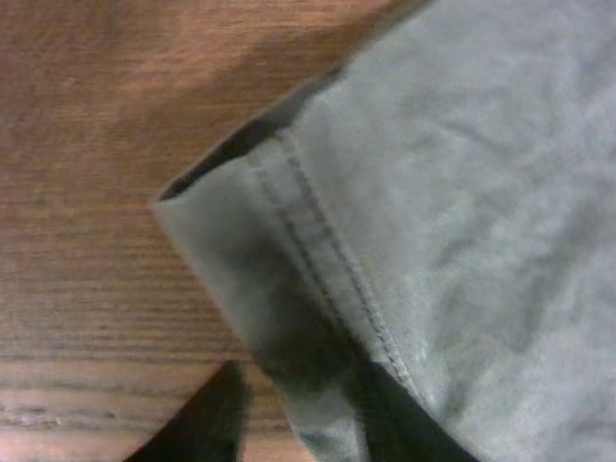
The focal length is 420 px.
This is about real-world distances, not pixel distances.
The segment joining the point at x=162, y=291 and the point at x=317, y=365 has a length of 44 mm.
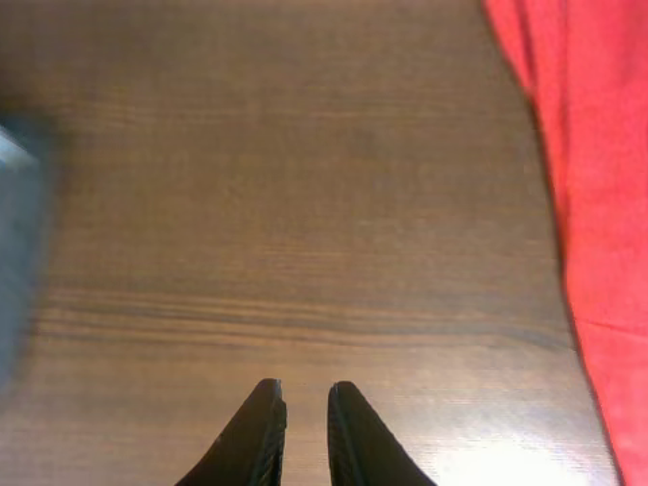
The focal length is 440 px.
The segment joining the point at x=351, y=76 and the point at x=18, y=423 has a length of 371 mm.
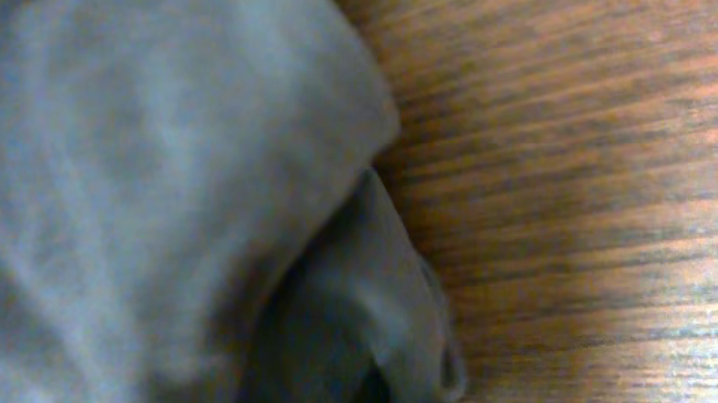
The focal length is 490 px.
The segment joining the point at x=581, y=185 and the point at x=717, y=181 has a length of 20 mm.
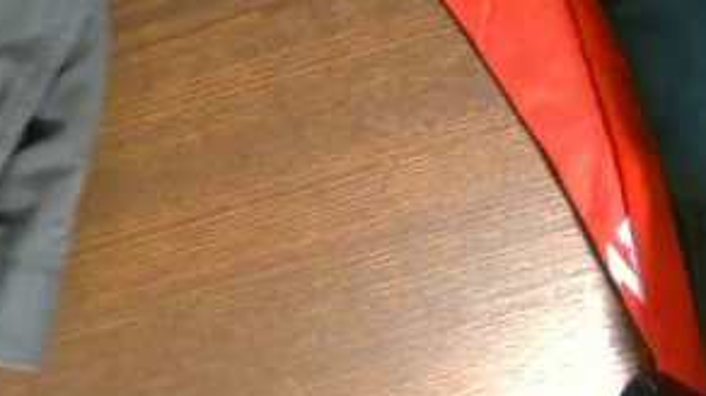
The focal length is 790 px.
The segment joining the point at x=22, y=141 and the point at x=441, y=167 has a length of 170 mm.
